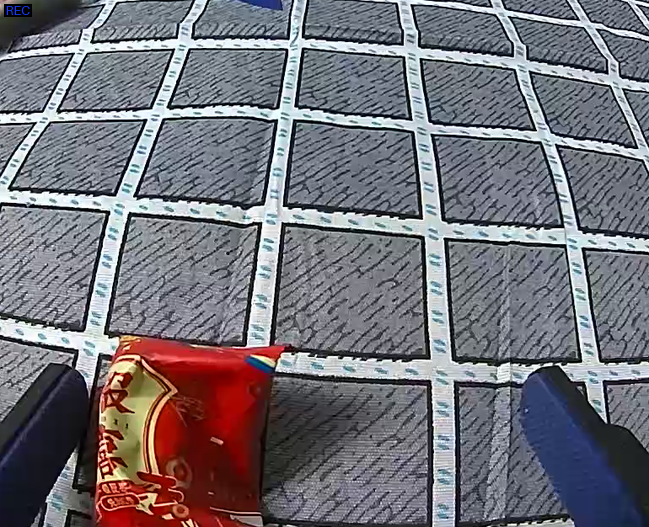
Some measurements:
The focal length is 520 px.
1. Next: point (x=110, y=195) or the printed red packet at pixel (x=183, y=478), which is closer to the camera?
the printed red packet at pixel (x=183, y=478)
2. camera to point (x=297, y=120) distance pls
15cm
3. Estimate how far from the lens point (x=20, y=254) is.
13cm
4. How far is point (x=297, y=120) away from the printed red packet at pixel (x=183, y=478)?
11cm
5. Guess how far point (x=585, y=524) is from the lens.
7cm
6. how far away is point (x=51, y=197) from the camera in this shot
14cm
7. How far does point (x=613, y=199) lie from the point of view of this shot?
14cm
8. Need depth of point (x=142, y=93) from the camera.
16cm
